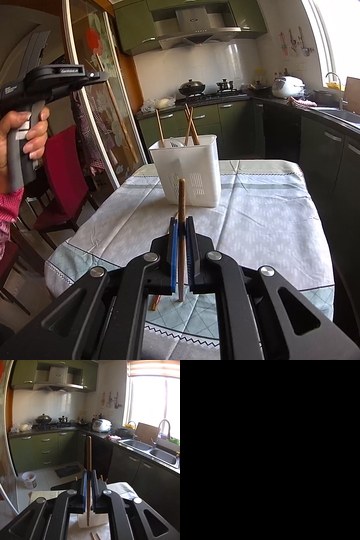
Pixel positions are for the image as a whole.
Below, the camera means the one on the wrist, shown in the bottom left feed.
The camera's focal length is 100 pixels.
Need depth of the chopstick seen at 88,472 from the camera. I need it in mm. 127
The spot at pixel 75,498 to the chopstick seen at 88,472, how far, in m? 0.054
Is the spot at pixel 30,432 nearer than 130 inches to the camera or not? Yes
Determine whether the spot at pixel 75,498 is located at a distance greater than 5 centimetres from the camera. Yes
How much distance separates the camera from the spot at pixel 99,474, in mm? 1541
